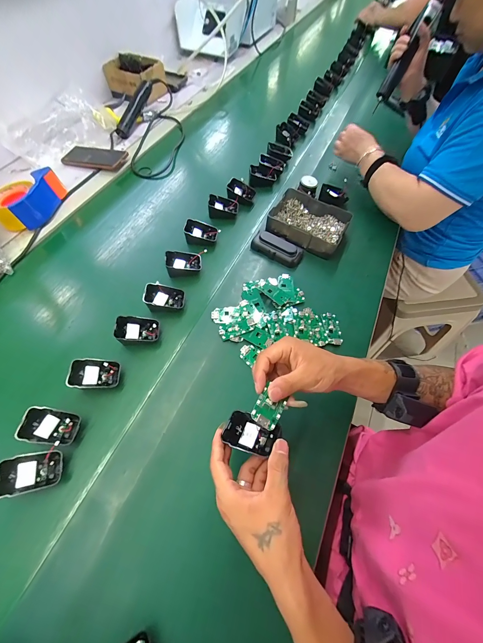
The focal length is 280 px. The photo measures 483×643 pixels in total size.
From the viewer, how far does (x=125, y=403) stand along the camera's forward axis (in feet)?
1.41

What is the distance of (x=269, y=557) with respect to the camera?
24.8 cm

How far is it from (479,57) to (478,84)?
149 millimetres

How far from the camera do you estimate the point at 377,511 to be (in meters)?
0.34

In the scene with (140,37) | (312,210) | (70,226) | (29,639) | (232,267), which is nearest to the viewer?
(29,639)

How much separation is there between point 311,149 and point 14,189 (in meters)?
0.77

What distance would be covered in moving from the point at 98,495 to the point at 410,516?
369mm

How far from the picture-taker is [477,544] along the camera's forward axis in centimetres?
20.3

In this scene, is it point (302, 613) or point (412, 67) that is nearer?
point (302, 613)

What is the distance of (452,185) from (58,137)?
0.95 meters

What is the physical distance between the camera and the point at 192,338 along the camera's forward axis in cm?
47.4

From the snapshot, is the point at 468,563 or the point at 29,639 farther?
the point at 29,639

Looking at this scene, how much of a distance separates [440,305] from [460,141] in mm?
500

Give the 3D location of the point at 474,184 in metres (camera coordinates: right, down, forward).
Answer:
(0.432, -0.254, 0.511)

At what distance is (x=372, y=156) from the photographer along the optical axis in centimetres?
63.6

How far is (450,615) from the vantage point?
0.20 m

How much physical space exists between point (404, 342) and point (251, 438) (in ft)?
3.79

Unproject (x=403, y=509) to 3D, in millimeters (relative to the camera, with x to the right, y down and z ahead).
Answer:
(174, 203, 296)

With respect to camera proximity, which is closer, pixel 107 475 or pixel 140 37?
pixel 107 475

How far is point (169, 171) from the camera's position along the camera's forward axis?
74.2 cm

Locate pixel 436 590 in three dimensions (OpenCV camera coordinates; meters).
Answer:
(0.155, 0.214, 0.219)

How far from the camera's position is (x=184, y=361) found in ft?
1.50

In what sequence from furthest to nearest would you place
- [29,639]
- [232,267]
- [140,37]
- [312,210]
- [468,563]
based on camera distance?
[140,37], [312,210], [232,267], [29,639], [468,563]
